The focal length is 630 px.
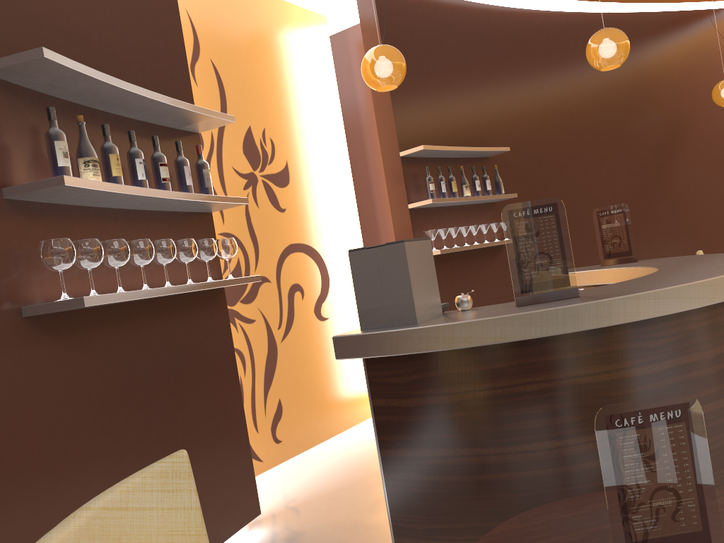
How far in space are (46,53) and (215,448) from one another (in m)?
2.00

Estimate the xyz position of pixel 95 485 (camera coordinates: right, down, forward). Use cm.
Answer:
(-103, 83, 242)

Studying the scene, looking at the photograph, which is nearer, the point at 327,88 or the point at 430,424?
the point at 430,424

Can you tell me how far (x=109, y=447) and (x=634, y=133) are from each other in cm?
665

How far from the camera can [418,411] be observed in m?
2.45

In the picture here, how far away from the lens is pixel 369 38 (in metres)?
5.37

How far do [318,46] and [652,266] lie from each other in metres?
3.70

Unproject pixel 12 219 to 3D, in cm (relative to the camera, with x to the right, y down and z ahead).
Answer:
(-124, -18, 222)

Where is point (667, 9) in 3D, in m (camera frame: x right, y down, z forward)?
(3.70, -3.18, 7.61)

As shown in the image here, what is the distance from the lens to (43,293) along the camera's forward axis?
7.59ft

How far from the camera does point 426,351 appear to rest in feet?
7.77

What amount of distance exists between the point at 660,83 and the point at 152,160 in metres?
6.52

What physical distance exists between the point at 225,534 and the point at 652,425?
8.43 ft

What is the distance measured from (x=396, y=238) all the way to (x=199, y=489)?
292 centimetres

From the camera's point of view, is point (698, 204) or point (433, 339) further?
point (698, 204)

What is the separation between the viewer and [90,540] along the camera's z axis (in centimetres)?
114

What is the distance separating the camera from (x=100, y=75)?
8.03 feet

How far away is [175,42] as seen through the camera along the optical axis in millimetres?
3411

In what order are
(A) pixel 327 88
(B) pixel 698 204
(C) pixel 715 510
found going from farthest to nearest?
(B) pixel 698 204, (A) pixel 327 88, (C) pixel 715 510

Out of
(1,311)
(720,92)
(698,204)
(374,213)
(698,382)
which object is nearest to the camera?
(1,311)

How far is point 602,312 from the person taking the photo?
2.28m

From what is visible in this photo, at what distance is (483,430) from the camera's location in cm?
237

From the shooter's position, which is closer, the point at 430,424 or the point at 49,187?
the point at 49,187
